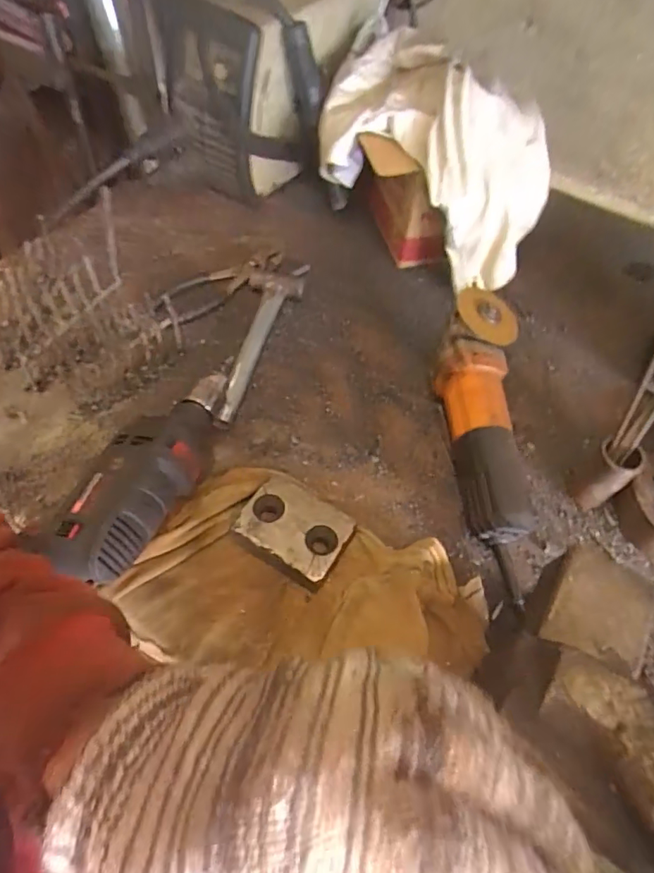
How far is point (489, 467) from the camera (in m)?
0.513
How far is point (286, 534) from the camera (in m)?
0.485
